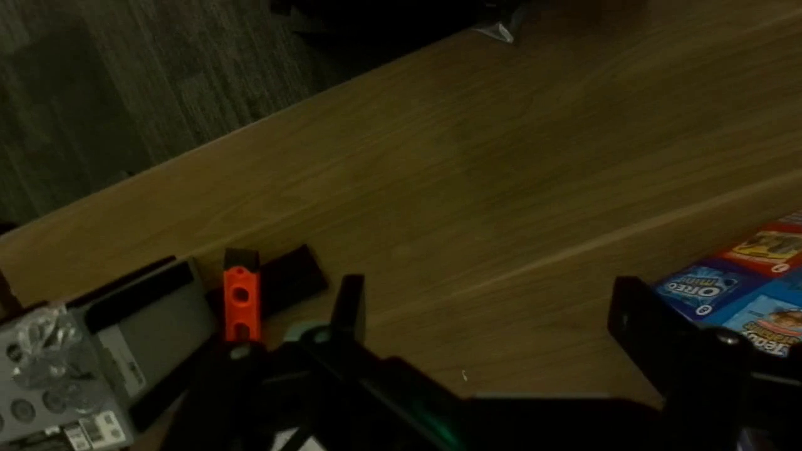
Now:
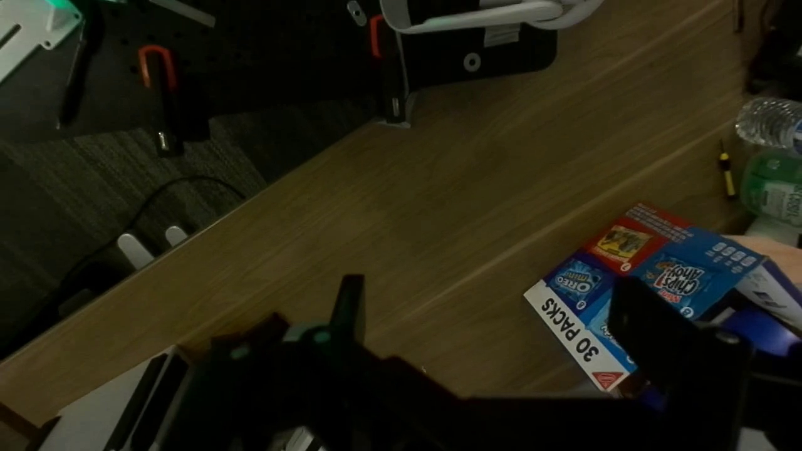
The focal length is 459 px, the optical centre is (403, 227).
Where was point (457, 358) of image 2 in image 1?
[510, 372]
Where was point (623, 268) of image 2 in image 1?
[775, 269]
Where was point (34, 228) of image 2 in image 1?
[120, 173]
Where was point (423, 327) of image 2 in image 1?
[475, 314]
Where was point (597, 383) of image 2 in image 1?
hidden
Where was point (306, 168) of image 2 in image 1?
[383, 71]
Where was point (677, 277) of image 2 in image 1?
out of view
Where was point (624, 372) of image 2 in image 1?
hidden
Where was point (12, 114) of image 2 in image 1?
out of view
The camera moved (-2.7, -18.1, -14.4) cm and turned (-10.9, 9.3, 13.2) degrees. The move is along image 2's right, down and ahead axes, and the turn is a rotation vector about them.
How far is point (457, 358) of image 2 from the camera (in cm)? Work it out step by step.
Same point in image 1: (510, 372)
Lens distortion: small
With the camera's turn undone = (510, 372) rotated by (10.9, -9.3, -13.2) degrees = (450, 260)
Parallax in y = 260 - 358 = -98 px
Pixels from centre = 260 - 227 = 33 px
Depth = (focal length · move down - pixels from centre · move ahead) / parallax = (459 · (-18.1) - 33 · (-14.4)) / (-98) = (-8307.9 - (-475.2)) / (-98) = -7832.7 / (-98) = 79.9 cm
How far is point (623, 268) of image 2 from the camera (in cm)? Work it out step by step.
Same point in image 1: (775, 269)
Lens distortion: small
With the camera's turn undone = (775, 269) rotated by (10.9, -9.3, -13.2) degrees = (661, 112)
Parallax in y = 112 - 268 = -156 px
Pixels from centre = 112 - 227 = -115 px
Depth = (focal length · move down - pixels from centre · move ahead) / parallax = (459 · (-18.1) - (-115) · (-14.4)) / (-156) = (-8307.9 - 1656) / (-156) = -9963.9 / (-156) = 63.9 cm
